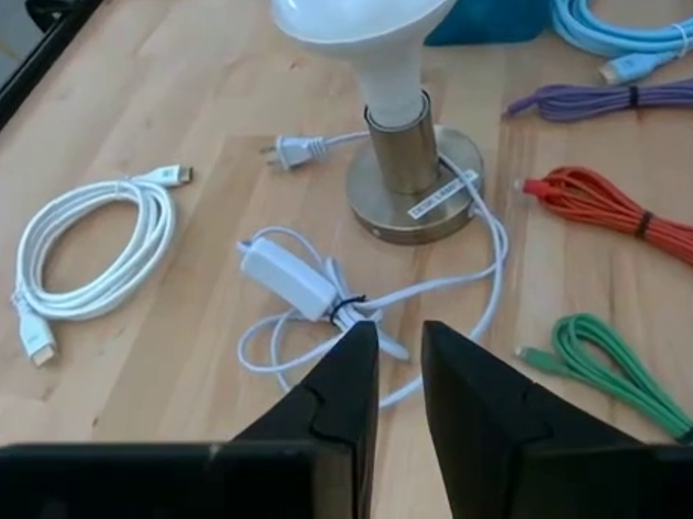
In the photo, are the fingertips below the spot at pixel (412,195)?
yes

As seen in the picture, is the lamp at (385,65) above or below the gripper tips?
above

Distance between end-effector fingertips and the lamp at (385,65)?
6.5 inches

